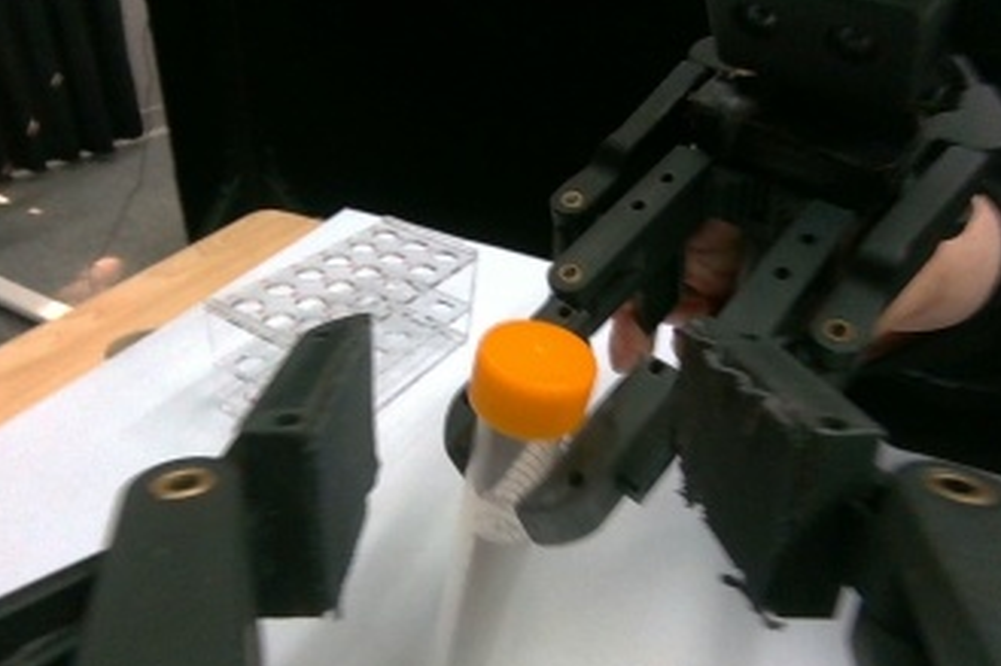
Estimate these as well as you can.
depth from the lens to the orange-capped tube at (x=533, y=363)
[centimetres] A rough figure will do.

11 cm

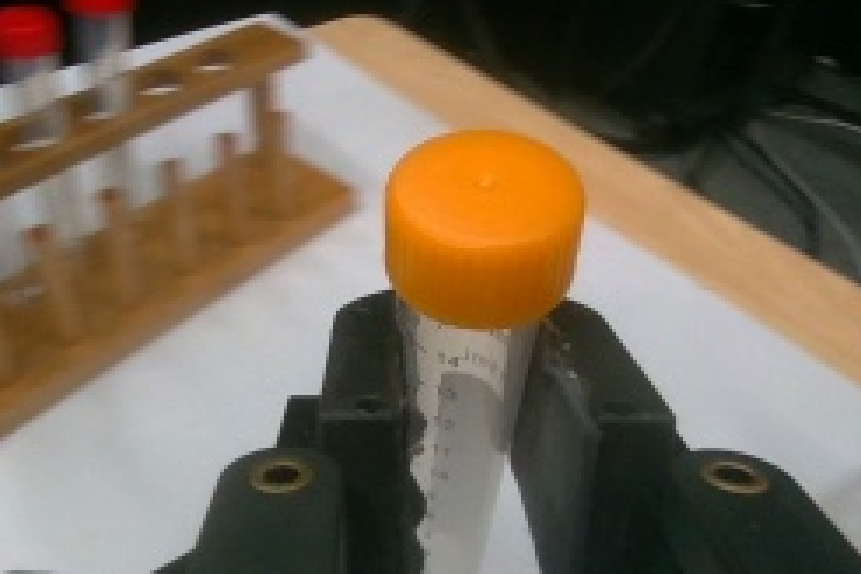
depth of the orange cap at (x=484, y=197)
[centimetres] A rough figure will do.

6 cm

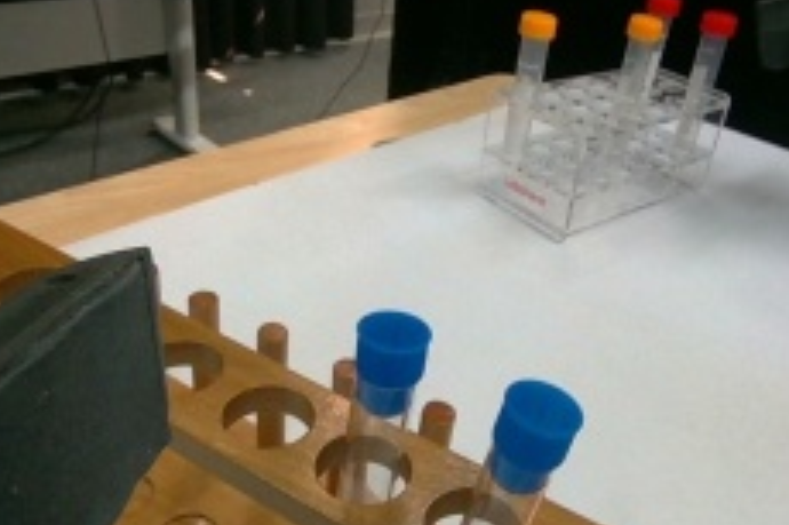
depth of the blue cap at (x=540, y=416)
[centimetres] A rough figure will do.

15 cm

